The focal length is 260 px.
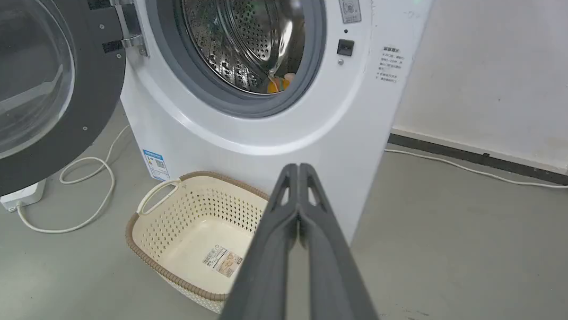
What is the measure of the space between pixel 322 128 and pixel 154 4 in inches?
14.98

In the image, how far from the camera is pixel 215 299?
425 millimetres

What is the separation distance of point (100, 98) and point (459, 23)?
0.933 meters

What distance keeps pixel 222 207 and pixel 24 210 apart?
1.930 feet

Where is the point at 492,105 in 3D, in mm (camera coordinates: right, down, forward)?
(679, -176, 806)

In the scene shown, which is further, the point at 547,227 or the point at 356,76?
the point at 547,227

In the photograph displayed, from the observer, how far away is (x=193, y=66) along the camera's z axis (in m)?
0.562

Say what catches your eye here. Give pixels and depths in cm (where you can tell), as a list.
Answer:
- cream perforated laundry basket (150, 207)
- white washing machine (272, 143): 55.0 cm
- wall (526, 58): 70.1 cm

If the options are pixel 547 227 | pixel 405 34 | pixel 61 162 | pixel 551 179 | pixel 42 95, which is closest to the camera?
pixel 405 34

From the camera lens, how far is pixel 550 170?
83.6 centimetres

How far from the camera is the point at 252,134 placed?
559 mm

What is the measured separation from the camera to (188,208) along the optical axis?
2.210 feet

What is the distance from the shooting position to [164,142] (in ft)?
2.199

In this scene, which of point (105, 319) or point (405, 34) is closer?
point (405, 34)

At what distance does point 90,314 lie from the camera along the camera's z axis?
537 millimetres

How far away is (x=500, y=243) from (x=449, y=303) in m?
0.269

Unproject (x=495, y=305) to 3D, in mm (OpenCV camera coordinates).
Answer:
(482, 334, 560)

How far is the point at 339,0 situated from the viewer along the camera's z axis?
1.155 ft
